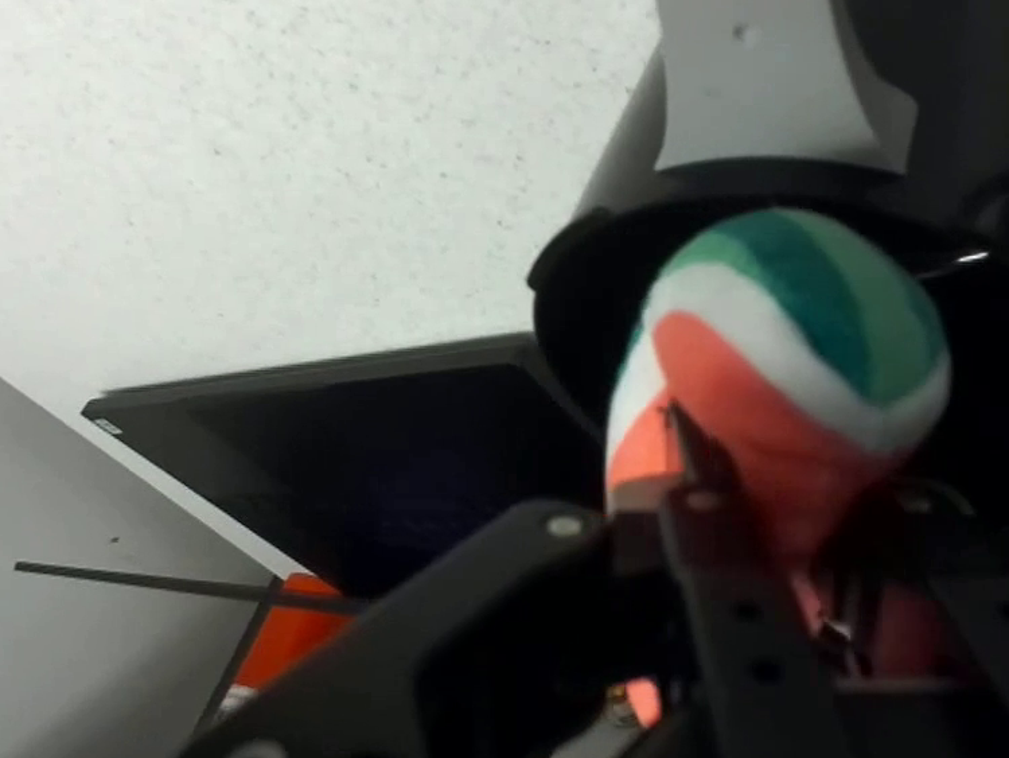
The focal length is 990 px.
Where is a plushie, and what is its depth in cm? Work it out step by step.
Position in the image: (775, 364)
Edges: (638, 317), (920, 445)
Span in pixels = sqrt((920 - 638)^2 + (445 - 317)^2) = 310 px
Actual span ≈ 4.3 cm
Depth = focal length * actual span / span in pixels = 990 * 4.3 / 310 = 13.7 cm
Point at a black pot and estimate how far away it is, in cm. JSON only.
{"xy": [984, 69], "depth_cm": 16.7}
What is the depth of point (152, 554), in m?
0.798
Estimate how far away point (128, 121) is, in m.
0.349
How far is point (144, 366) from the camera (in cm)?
53.9
